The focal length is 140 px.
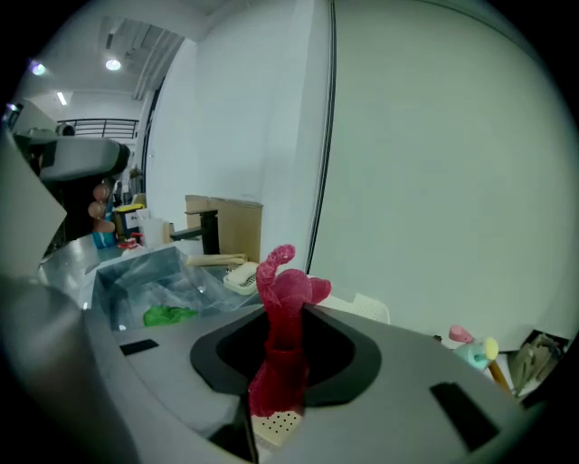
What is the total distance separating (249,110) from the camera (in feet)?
1.293

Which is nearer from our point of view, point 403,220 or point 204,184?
point 403,220

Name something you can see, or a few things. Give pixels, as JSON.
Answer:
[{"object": "red towel", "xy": [287, 293]}]

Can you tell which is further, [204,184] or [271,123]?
[204,184]

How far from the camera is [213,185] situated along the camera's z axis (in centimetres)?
54.9

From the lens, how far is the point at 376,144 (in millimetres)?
391

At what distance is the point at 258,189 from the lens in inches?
17.15

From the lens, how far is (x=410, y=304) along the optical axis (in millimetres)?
433

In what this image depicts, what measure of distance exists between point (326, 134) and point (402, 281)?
25.54 inches

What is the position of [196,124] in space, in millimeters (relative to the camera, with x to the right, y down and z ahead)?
(-536, -628, 561)

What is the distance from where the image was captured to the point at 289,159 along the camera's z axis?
0.339 metres

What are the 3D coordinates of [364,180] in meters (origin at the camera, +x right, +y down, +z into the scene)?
(0.267, -0.196, 0.444)

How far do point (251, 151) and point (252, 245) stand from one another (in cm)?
32.4

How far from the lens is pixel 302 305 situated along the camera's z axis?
97 mm

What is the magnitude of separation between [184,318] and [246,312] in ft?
1.309

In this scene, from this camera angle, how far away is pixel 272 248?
1.385ft

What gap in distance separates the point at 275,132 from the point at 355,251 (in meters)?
0.500

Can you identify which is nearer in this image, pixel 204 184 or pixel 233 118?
pixel 233 118
